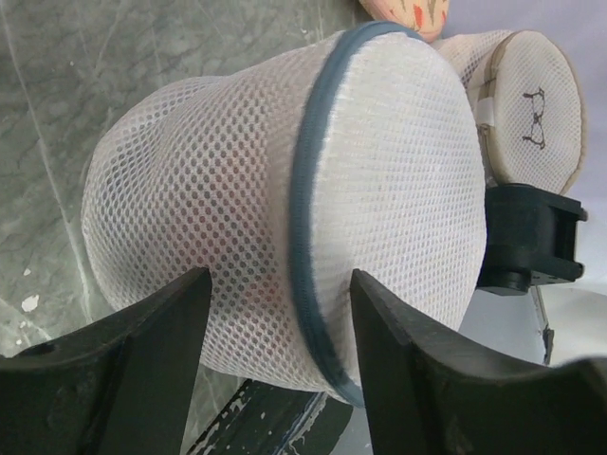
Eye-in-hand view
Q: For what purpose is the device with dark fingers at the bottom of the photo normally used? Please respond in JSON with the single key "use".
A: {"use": "grasping and holding objects"}
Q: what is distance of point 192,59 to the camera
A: Approx. 26 centimetres
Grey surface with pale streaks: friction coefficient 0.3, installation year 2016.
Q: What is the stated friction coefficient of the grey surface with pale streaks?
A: The stated friction coefficient of the grey surface is 0.3.
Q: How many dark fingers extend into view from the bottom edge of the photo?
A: Two fingers.
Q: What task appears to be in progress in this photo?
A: The gripper appears to be handling a white mesh bag with blue-grey trim.
